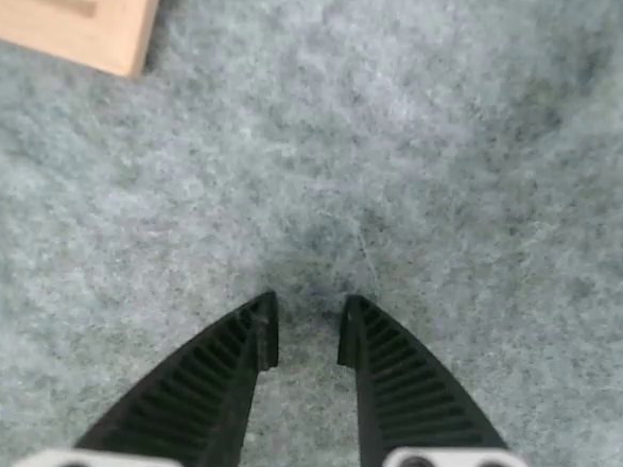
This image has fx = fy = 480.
Let me know the depth of pixel (x=515, y=113). 11.1 centimeters.
Which is the far one, pixel (x=157, y=437) or pixel (x=149, y=363)? Pixel (x=149, y=363).
Estimate the camera's range to pixel (x=548, y=135). 11.2 centimeters.
I need the actual distance from pixel (x=273, y=210) to pixel (x=515, y=113), not the on-screen one. 6.1 centimeters.
Compute the depth of pixel (x=273, y=210) in camera coordinates. 11.4 centimeters.
Could you work out the distance between pixel (x=548, y=135) and pixel (x=82, y=420)? 13.6 centimeters.
